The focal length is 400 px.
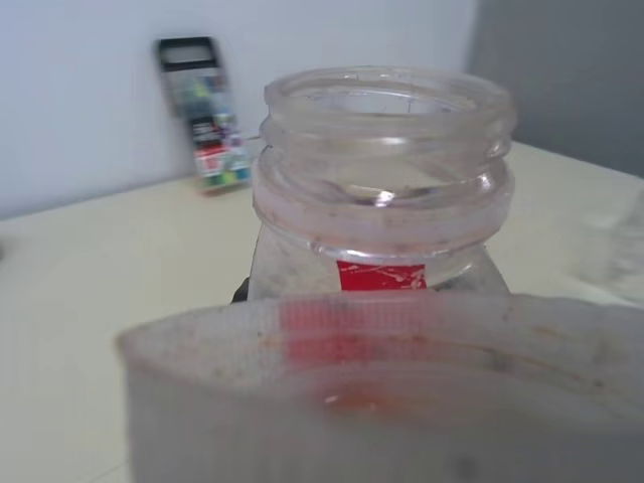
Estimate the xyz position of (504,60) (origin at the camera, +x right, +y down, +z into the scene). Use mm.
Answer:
(353, -354, 762)

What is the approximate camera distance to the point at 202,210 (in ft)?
1.553

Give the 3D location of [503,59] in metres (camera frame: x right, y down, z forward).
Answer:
(0.351, -0.355, 0.761)

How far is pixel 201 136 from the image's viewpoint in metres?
0.482

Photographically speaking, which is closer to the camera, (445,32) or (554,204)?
(554,204)

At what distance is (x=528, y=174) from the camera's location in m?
0.590

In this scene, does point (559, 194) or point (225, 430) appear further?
point (559, 194)

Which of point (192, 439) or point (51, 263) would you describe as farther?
point (51, 263)

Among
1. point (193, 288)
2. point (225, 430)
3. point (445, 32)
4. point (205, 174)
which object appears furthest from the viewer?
point (445, 32)

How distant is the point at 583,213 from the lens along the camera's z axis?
0.480 m

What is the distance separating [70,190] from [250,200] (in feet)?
0.705

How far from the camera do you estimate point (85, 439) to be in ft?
0.756

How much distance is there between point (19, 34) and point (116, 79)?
0.092 meters

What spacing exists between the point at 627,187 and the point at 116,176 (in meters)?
0.695

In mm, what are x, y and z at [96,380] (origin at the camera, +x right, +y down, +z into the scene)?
(-151, 92, 264)

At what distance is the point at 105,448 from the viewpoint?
0.226 metres

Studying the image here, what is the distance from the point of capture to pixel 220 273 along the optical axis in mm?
360

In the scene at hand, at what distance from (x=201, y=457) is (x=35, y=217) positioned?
0.411 meters

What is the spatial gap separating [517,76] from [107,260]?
0.764 meters

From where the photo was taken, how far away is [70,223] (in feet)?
1.451

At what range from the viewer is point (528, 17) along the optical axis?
27.71 inches

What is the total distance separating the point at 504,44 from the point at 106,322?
0.812 m

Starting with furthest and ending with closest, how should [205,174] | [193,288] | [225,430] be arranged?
[205,174]
[193,288]
[225,430]
